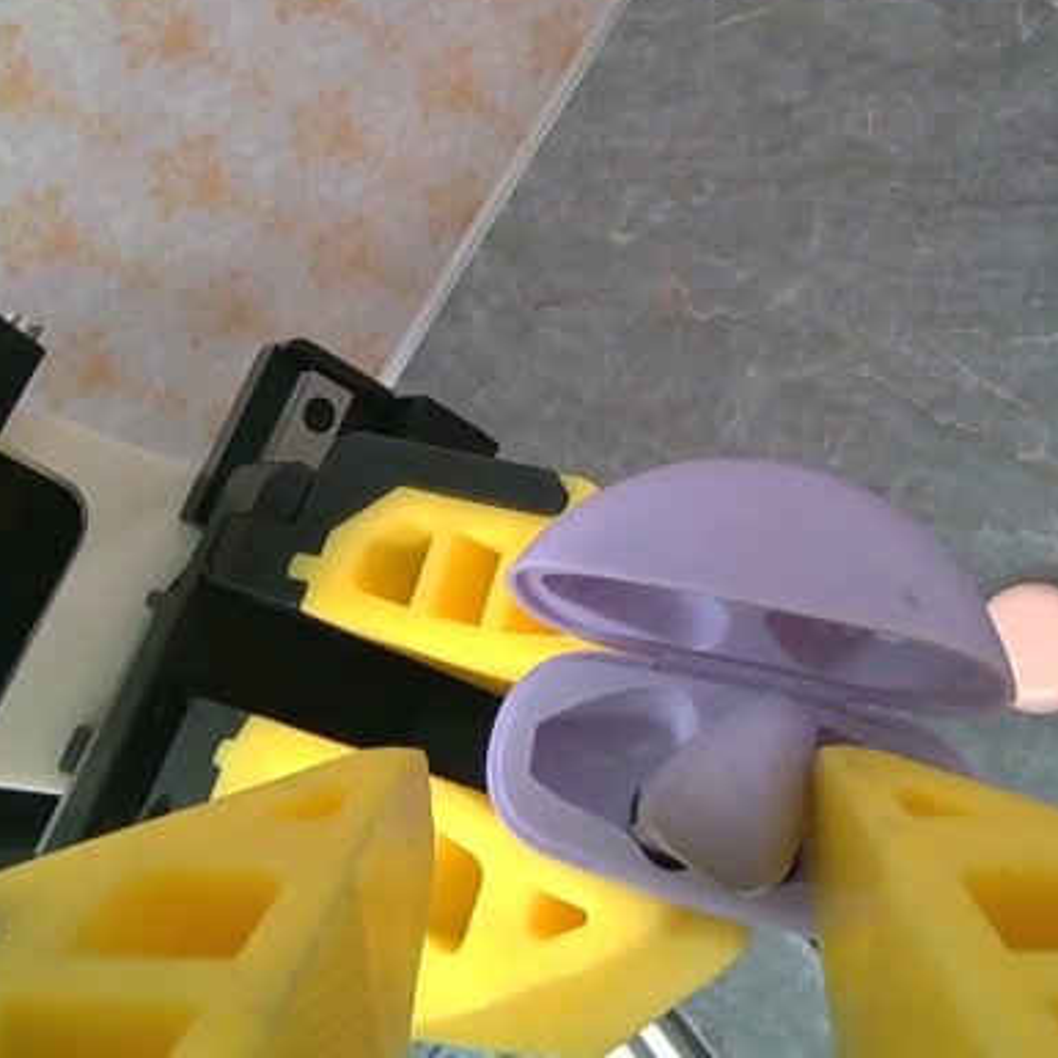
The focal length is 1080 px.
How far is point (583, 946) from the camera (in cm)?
10.7
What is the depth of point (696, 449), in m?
0.564
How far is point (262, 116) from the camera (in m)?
0.688
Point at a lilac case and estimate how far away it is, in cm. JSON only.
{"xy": [743, 578], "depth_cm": 9.4}
